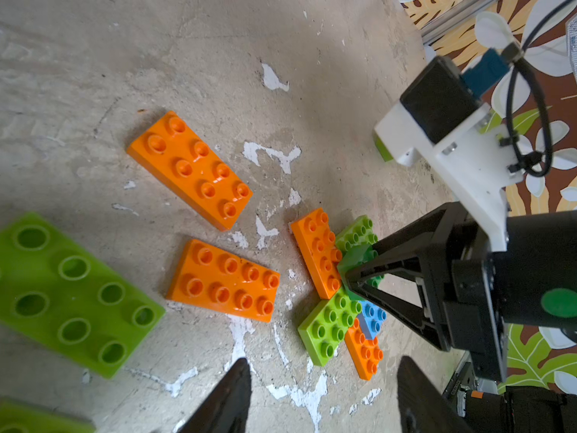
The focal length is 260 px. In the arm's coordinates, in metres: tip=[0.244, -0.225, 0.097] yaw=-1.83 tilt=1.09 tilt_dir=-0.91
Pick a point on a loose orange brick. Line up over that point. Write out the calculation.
Loose orange brick: at (223, 279)
Spot straight below the gripper: (212, 352)
Gap right in the image ≈ -0.005 m, after correcting for the viewing angle (in raw pixels, the point is right of the landing spot)
Gap up in the image ≈ 0.037 m
Image right, in the arm's axes = (cos(yaw), sin(yaw)) = (cos(-1.83), sin(-1.83)) = (-0.256, -0.967)
Image up, in the arm's axes = (-sin(yaw), cos(yaw)) = (0.967, -0.256)
Move = gap right × image right + gap up × image up = -0.005 × (-0.256, -0.967) + 0.037 × (0.967, -0.256) = (0.037, -0.005) m
Goal = tip + move = (0.244, -0.225) + (0.037, -0.005) = (0.281, -0.230) m
Length of the move = √(0.037² + (-0.005)²) = 0.037 m
Lined up before moving (within 0.02 m)? 0.037 ≥ 0.02, so no
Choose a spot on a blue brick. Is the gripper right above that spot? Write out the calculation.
Blue brick: at (372, 318)
Spot straight below the gripper: (212, 352)
Gap right in the image ≈ 0.146 m
Gap up in the image ≈ 0.016 m
Image right, in the arm's axes = (cos(yaw), sin(yaw)) = (cos(-1.83), sin(-1.83)) = (-0.256, -0.967)
Image up, in the arm's axes = (-sin(yaw), cos(yaw)) = (0.967, -0.256)
Move = gap right × image right + gap up × image up = 0.146 × (-0.256, -0.967) + 0.016 × (0.967, -0.256) = (-0.022, -0.145) m
Goal = tip + move = (0.244, -0.225) + (-0.022, -0.145) = (0.222, -0.370) m
Length of the move = √((-0.022)² + (-0.145)²) = 0.147 m
Lined up (within 0.02 m)? 0.147 ≥ 0.02, so no
